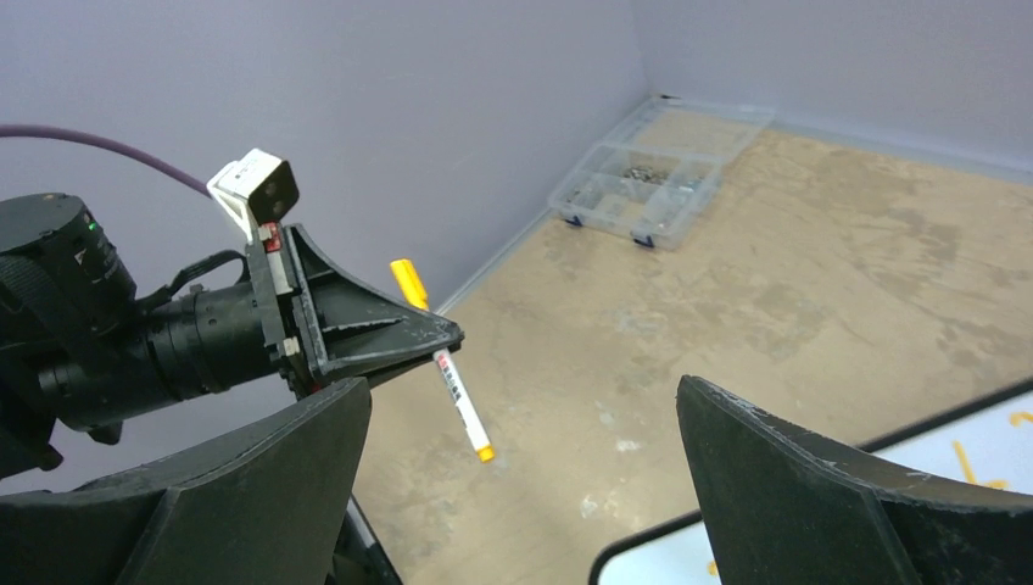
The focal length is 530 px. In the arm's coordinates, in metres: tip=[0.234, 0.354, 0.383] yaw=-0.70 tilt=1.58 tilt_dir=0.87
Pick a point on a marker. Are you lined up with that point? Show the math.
Marker: pixel (446, 368)
Where the gripper would land if lowered straight down: below the picture
Error right in the picture ≈ -0.098 m
Error up in the picture ≈ 0.113 m
Picture right, in the arm's axes = (cos(yaw), sin(yaw)) = (cos(-0.70), sin(-0.70)) = (0.765, -0.644)
Picture up, in the arm's axes = (-sin(yaw), cos(yaw)) = (0.644, 0.765)
Move = error right · picture right + error up · picture up = -0.098 · (0.765, -0.644) + 0.113 · (0.644, 0.765) = (-0.002, 0.150) m
Target = tip + move = (0.234, 0.354) + (-0.002, 0.150) = (0.232, 0.504) m
Length of the move = √((-0.002)² + 0.150²) = 0.150 m
Lined up (within 0.02 m)? 0.150 ≥ 0.02, so no
